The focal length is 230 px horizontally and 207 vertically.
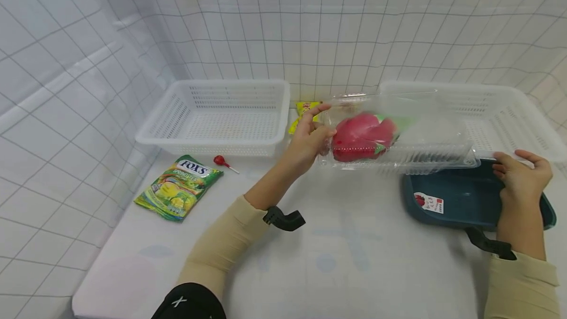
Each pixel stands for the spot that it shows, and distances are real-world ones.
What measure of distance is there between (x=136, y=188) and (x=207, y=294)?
0.381 m

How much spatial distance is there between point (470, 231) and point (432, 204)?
0.387ft

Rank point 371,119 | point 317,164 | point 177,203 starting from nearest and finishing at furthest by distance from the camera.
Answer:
point 371,119 → point 177,203 → point 317,164

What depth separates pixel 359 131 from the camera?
35.6 centimetres

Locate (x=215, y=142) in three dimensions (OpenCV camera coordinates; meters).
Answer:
(-0.186, -0.053, 0.629)

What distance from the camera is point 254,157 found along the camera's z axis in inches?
23.70

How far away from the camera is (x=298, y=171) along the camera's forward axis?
35.9 centimetres

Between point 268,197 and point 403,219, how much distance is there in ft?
0.974

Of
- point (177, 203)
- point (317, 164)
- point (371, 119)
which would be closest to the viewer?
point (371, 119)

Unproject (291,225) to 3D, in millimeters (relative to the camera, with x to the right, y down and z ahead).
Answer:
(14, 117, 362)

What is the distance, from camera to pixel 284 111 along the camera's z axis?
553mm

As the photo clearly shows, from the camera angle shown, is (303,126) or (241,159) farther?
(241,159)

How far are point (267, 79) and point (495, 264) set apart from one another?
0.643 m

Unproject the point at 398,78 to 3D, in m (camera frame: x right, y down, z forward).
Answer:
(0.312, -0.241, 0.592)

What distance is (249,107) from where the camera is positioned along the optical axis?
71.2 cm

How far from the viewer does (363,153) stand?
35.4 cm

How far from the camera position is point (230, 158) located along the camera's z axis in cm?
59.7

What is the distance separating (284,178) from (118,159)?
359 mm

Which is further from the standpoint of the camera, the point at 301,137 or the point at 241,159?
the point at 241,159

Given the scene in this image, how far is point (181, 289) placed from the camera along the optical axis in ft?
0.973

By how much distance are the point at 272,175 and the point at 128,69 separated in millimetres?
380

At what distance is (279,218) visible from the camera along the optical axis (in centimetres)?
36.2
